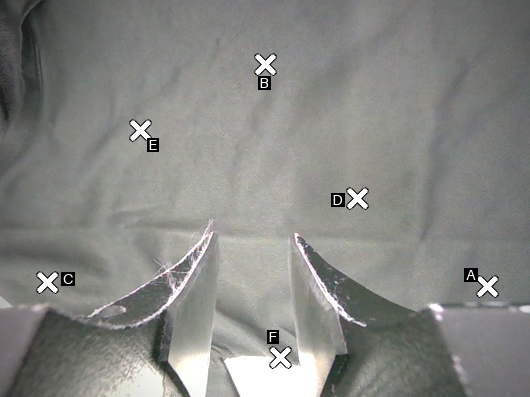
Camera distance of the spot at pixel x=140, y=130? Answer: Approx. 23.1 centimeters.
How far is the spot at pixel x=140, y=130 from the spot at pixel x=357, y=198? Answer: Approx. 14.6 centimeters.
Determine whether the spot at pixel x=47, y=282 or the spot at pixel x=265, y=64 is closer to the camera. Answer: The spot at pixel x=265, y=64.
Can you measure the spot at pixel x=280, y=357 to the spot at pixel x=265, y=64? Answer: Approx. 19.0 centimeters.
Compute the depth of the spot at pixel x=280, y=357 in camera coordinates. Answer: Approx. 23.8 centimeters.
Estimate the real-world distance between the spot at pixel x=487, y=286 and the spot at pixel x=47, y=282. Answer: Approx. 30.4 centimeters.
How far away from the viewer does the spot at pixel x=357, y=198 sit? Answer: Approx. 21.1 centimeters.
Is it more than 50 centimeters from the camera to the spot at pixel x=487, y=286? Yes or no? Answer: No.
